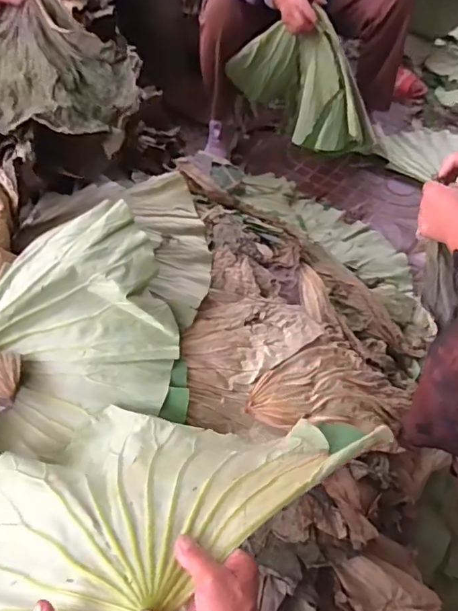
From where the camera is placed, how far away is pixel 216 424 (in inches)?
27.33

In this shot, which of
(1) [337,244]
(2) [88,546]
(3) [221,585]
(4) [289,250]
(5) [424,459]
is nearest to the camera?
(3) [221,585]

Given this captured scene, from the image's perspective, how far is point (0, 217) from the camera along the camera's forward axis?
702 millimetres

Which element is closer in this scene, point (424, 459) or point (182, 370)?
point (182, 370)

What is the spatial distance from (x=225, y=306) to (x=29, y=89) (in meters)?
0.447

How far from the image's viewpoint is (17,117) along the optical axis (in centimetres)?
75.2

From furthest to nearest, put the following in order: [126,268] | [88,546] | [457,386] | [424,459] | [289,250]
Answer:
[289,250]
[424,459]
[126,268]
[457,386]
[88,546]

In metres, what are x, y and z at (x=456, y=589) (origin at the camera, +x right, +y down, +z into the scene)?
(0.381, 0.476, 0.740)

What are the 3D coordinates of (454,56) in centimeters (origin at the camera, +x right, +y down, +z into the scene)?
(89.2, -96.2, 206.5)

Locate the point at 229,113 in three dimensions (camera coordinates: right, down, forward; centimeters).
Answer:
(0.0, -55.9, 154.1)

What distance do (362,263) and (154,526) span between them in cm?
100.6

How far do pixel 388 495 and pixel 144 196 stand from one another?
0.619 m

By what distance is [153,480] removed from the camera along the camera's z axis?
46.9 cm

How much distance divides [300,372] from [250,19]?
978mm

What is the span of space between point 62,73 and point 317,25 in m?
0.642

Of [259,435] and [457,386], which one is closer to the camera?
[457,386]

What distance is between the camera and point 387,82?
148.4 centimetres

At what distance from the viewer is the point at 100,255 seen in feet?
2.201

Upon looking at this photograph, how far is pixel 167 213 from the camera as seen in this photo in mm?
807

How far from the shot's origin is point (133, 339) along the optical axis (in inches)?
26.51

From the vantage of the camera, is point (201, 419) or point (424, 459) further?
point (424, 459)

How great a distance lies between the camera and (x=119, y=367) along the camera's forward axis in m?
0.660
